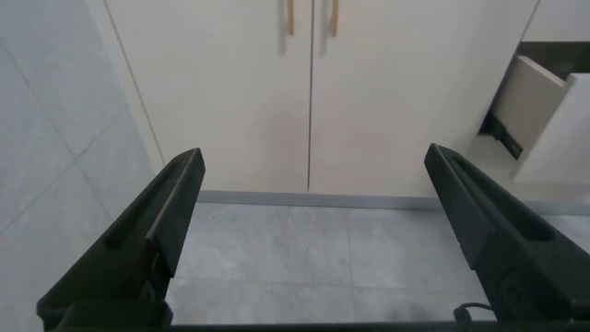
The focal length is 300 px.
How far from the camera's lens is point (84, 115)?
0.555 m

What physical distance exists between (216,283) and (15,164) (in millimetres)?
504

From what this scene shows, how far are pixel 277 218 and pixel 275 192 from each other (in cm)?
11.4

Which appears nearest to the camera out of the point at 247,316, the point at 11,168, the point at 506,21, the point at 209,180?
the point at 11,168

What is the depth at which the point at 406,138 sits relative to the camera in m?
0.732

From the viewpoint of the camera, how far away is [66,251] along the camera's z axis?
522 mm

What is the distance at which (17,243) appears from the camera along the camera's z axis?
432mm

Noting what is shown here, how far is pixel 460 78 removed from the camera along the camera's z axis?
62.0 cm

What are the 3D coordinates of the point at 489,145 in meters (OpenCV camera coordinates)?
(0.488, -0.064, 0.738)

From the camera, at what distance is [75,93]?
53.1 centimetres

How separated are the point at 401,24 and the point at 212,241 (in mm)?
731

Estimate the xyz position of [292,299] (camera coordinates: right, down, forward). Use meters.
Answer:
(-0.005, 0.321, 0.740)

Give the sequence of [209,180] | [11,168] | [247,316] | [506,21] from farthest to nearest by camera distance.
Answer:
[209,180]
[247,316]
[506,21]
[11,168]

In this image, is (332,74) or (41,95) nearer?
(41,95)

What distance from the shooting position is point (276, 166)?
2.661ft

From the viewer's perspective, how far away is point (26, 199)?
44.3 centimetres

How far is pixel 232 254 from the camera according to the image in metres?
0.842

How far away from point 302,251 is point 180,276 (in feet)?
1.108

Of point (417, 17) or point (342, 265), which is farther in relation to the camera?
point (342, 265)

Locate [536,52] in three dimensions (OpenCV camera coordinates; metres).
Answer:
(0.486, -0.239, 0.587)

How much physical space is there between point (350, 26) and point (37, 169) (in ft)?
1.931

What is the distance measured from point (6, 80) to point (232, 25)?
1.180 ft

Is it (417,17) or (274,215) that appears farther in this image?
(274,215)
